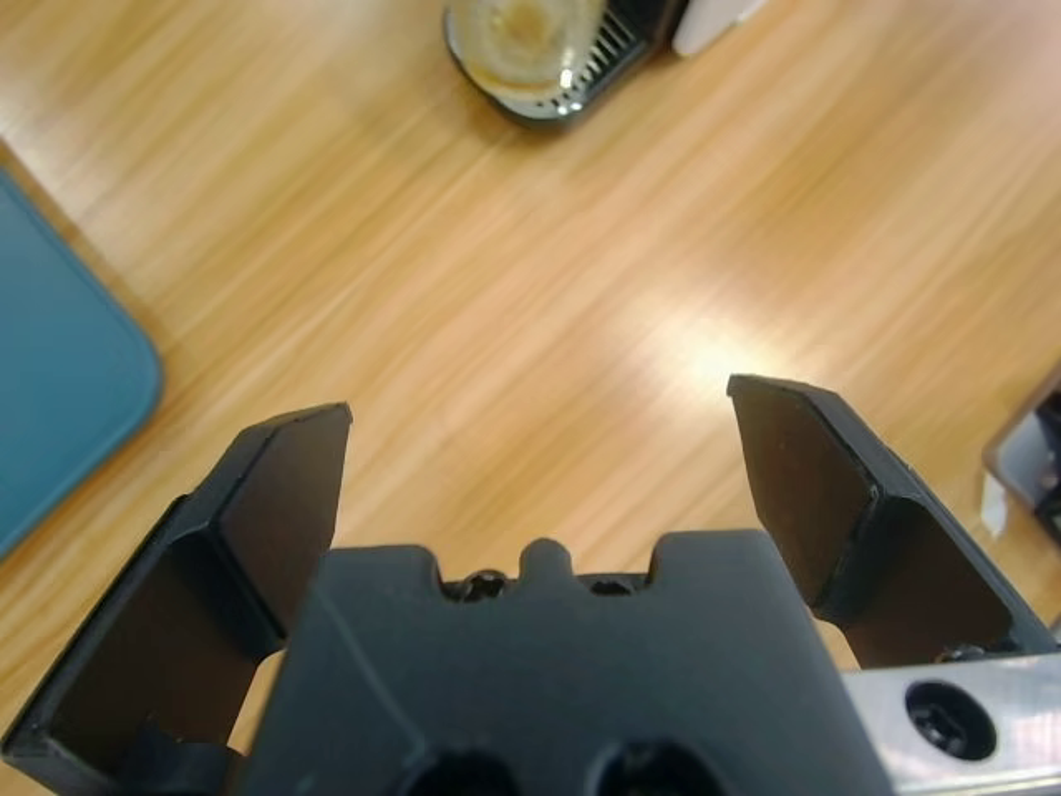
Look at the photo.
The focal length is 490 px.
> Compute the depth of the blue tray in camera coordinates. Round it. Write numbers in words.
twenty-four centimetres
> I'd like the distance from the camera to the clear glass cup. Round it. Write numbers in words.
twenty centimetres
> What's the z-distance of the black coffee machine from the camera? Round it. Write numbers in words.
twenty-four centimetres
